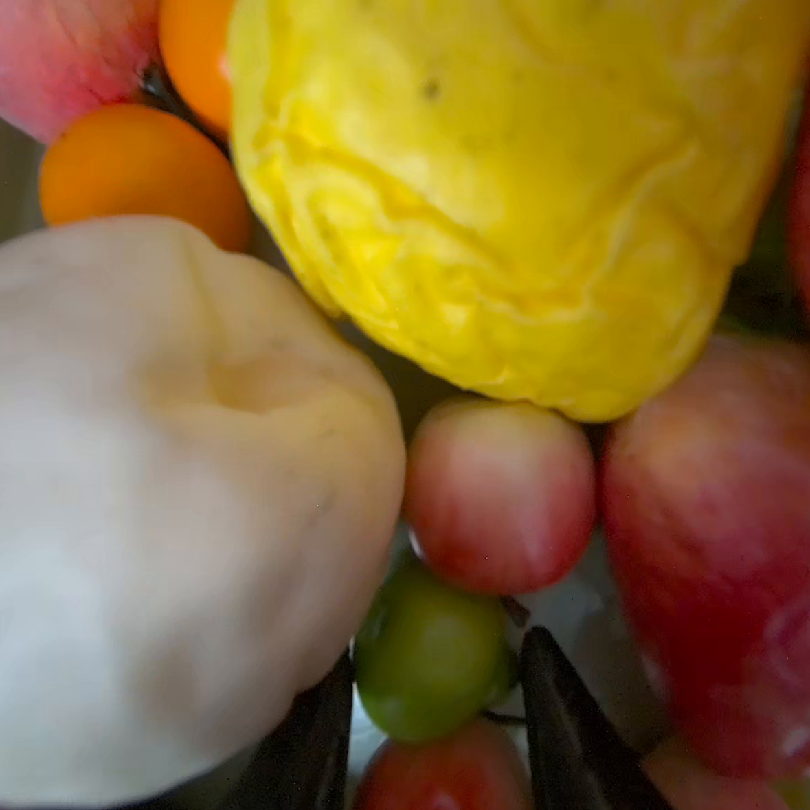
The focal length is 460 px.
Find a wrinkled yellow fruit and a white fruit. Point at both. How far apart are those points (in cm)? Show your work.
Wrinkled yellow fruit: pixel (495, 214), depth ≈ 4.9 cm
White fruit: pixel (79, 499), depth ≈ 4.4 cm
Difference across the image ≈ 4.8 cm
Depth difference = 4.9 - 4.4 = 0.5 cm
Straight-line distance = √(difference across the image² + depth difference²) = √(4.8² + 0.5²) = 4.8 cm
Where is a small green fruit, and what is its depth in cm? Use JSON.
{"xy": [429, 655], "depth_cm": 8.0}
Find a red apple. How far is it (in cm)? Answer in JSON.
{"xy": [758, 556], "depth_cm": 5.9}
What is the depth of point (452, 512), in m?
0.074
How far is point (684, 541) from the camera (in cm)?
6.3
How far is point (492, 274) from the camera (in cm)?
5.1
